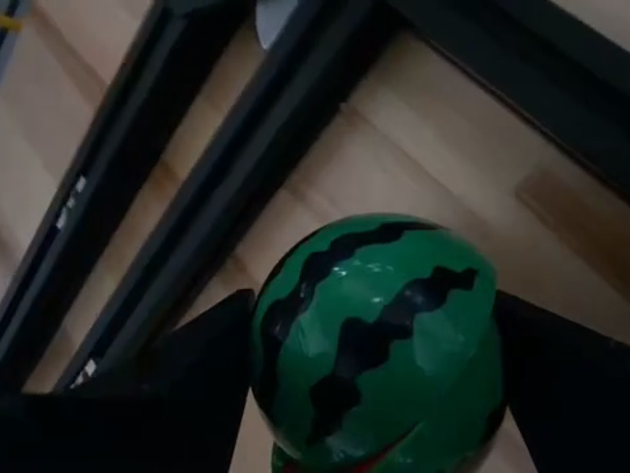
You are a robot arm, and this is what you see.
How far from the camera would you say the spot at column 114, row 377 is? Close to 6 centimetres.
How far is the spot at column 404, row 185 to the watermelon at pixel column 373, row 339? Just about 7 centimetres.
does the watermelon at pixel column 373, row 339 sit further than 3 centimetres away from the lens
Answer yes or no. Yes.
